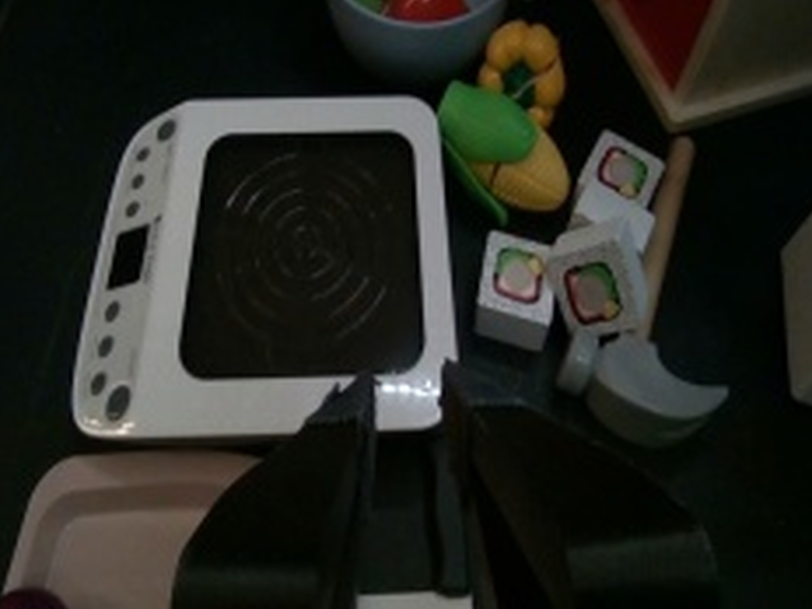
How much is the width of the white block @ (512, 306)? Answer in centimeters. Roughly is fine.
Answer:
4 cm
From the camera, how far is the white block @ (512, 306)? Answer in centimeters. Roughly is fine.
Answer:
27 cm
